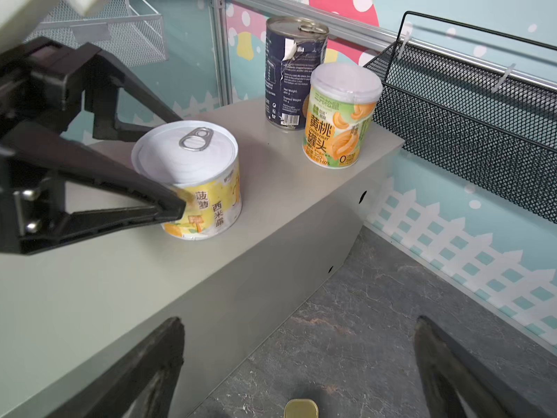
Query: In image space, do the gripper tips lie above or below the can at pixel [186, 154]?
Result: Below.
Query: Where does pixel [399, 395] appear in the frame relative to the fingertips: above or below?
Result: Below.
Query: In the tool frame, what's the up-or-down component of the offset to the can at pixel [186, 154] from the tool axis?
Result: 0.036 m up.
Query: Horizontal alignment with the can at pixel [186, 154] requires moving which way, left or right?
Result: Left.
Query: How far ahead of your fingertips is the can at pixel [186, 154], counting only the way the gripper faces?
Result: Approximately 0.112 m.
